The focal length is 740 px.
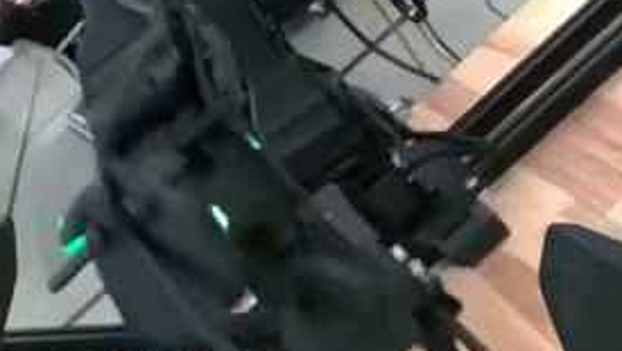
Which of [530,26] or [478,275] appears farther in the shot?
[530,26]

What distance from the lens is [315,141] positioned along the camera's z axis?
54.5 centimetres

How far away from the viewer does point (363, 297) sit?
1.038ft

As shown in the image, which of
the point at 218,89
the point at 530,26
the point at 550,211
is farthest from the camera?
the point at 530,26

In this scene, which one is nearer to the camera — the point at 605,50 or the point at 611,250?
the point at 611,250

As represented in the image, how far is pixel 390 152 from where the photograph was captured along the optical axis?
60.7 cm

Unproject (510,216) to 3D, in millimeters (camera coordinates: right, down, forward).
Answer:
(148, 30, 583)

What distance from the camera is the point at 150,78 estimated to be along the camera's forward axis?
35.0 centimetres

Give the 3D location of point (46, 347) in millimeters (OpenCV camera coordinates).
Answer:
(-204, 132, 552)

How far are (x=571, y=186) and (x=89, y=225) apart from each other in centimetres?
38.0

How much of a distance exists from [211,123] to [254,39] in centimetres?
21.3

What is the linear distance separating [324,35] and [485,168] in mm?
2765

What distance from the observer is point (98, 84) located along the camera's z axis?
36.6cm

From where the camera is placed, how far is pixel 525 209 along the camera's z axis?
1.893 ft

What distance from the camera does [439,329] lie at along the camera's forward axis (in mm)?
366

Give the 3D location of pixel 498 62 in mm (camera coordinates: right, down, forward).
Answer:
(179, -111, 735)

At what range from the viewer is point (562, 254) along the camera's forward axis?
4.27 inches

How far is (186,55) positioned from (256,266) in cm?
10.7

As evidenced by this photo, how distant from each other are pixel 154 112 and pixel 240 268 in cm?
9.3

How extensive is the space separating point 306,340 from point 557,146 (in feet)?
1.18

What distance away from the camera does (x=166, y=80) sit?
0.34 metres

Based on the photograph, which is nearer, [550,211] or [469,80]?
[550,211]

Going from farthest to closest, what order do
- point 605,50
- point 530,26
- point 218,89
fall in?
point 530,26 → point 605,50 → point 218,89
